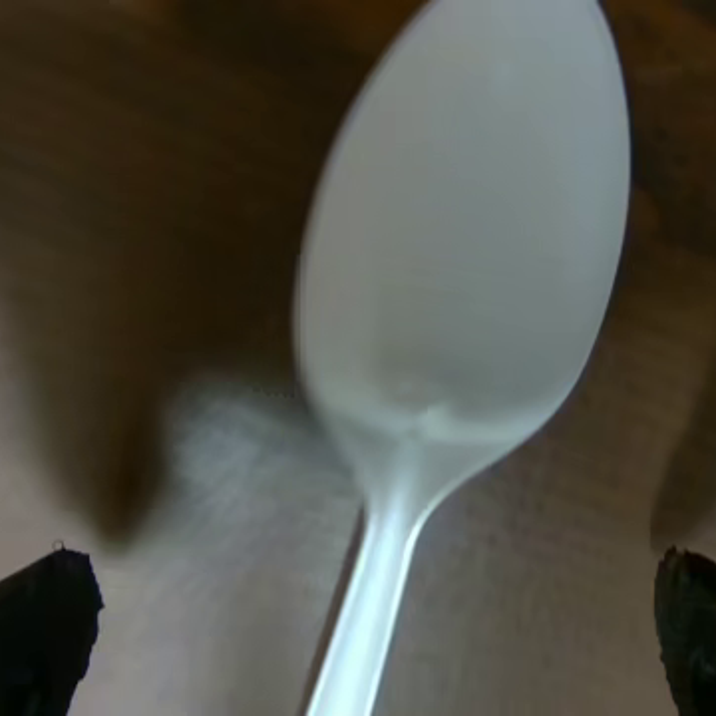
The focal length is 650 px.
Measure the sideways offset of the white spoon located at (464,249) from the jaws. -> Best guess: 13 millimeters right.
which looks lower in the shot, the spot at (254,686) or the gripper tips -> In the shot, the spot at (254,686) appears lower than the gripper tips.
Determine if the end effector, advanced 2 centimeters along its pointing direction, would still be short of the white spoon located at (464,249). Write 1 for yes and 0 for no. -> 0
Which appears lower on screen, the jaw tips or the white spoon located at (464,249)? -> The jaw tips are lower in the camera image.
